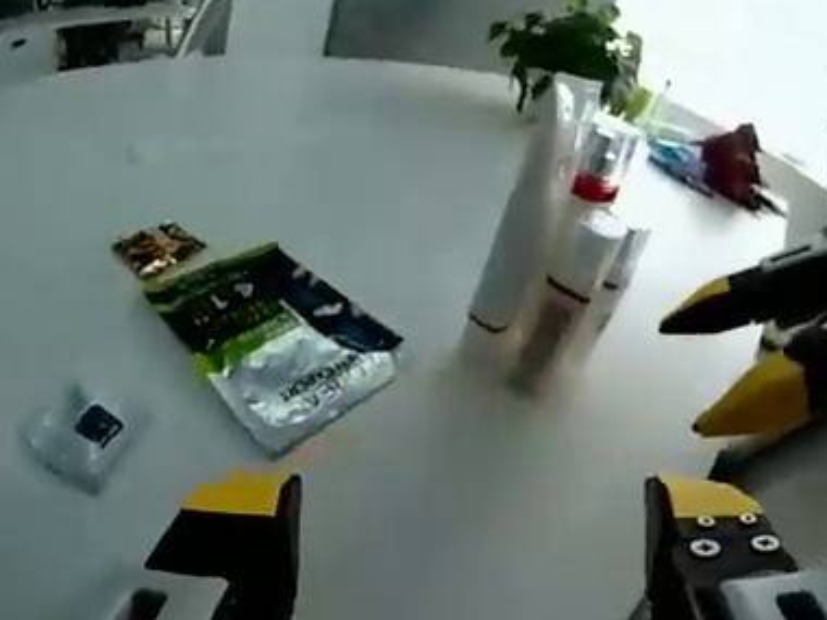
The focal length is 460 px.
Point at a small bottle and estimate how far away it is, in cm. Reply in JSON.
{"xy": [595, 240], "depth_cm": 23.4}
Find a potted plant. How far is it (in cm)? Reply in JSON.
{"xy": [579, 44], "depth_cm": 90.1}
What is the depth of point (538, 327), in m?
0.27
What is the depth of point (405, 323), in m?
0.32
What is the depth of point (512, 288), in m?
0.27
